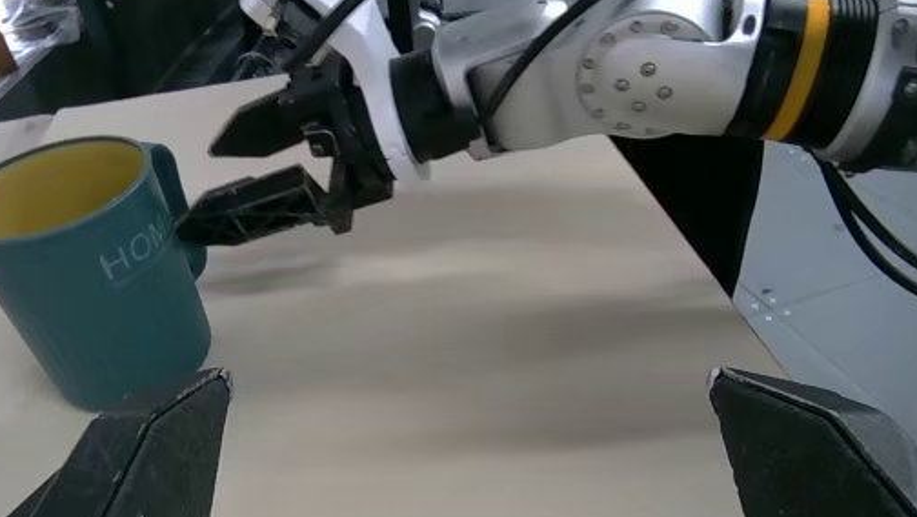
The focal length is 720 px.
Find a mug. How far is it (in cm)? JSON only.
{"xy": [86, 292], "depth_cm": 27.7}
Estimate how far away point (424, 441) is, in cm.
28.3
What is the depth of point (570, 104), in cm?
29.7
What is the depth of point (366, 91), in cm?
30.3
